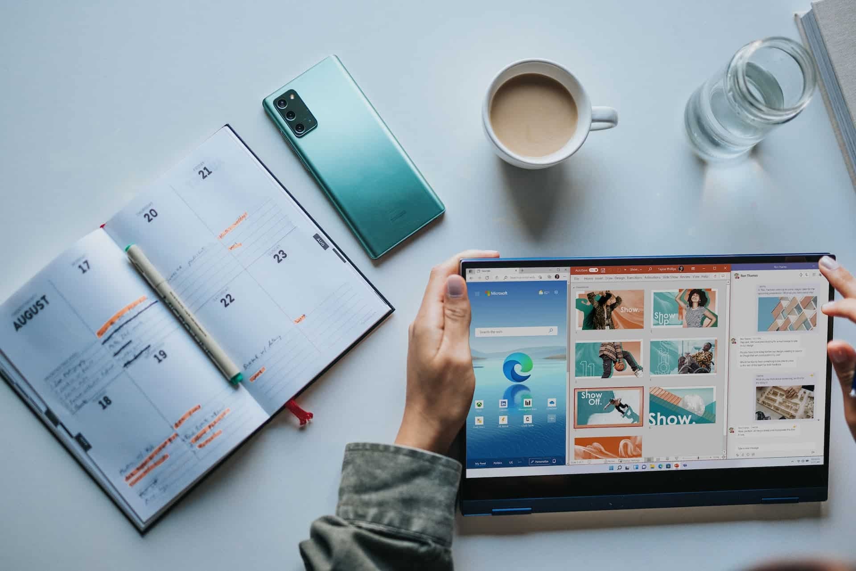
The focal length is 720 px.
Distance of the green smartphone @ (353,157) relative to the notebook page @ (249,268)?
Approx. 5.0 in.
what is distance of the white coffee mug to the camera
Approx. 22.3 in.
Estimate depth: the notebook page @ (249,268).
Approx. 23.5 in.
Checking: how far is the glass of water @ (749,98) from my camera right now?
Approx. 21.8 in.
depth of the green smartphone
Approx. 23.7 in.
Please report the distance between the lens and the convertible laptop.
Approx. 22.9 in.
